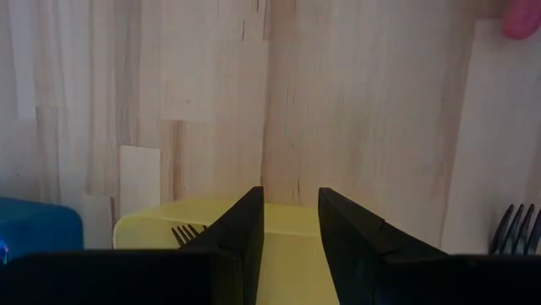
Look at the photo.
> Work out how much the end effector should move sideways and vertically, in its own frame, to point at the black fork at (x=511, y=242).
It's 15.8cm to the right and 6.8cm down.
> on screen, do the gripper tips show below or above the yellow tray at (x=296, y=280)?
The gripper tips appear above the yellow tray at (x=296, y=280) in the shot.
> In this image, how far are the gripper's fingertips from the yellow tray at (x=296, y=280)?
I estimate 14.8cm.
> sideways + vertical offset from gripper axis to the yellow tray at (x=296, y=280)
Shift 1.0cm to the right and 12.2cm down.
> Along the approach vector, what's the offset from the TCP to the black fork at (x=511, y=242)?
6.3cm from the fingertips.
